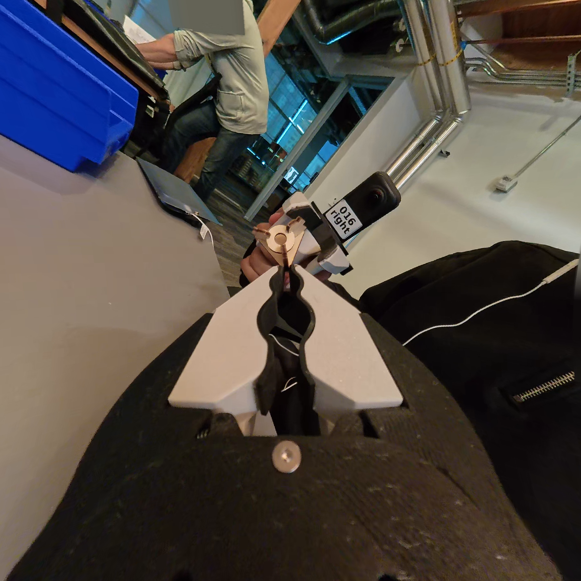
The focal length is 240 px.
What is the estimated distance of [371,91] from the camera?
11.193 ft

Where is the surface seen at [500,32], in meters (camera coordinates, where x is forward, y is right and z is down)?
(2.247, 1.940, -2.375)

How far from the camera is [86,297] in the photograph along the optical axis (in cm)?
17.6

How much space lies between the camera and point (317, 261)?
19.0cm

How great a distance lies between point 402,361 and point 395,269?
2813 mm

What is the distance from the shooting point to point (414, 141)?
108.36 inches

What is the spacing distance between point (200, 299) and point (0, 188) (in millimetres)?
178

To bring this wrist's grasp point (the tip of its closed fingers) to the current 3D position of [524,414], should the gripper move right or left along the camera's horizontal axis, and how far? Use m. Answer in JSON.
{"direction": "right", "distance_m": 0.197}

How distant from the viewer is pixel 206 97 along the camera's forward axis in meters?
1.65

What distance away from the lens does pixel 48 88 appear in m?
0.23

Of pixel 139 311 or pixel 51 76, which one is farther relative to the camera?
pixel 51 76

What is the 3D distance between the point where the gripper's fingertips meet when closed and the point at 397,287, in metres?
0.30

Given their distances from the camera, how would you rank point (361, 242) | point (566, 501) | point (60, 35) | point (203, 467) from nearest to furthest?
1. point (203, 467)
2. point (566, 501)
3. point (60, 35)
4. point (361, 242)

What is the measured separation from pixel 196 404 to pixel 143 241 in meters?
0.27

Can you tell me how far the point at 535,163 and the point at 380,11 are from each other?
2106mm

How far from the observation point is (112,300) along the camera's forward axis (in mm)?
189

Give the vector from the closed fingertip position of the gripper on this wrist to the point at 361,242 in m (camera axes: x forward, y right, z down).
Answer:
(2.882, 0.884, -0.583)

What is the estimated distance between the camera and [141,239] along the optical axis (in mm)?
276

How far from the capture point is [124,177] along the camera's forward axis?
36.9 cm

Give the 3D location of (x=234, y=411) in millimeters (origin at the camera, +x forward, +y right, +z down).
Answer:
(65, -15, 32)

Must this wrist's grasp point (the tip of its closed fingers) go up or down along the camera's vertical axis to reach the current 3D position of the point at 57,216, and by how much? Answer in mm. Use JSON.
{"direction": "up", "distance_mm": 51}

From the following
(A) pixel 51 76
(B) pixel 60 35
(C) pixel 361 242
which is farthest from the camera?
(C) pixel 361 242

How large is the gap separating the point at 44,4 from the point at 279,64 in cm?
490.8

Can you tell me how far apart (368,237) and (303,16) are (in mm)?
2921

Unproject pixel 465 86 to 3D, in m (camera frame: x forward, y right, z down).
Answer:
(2.244, 1.614, -1.876)

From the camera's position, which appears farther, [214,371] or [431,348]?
[431,348]

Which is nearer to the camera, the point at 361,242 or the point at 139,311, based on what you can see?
the point at 139,311
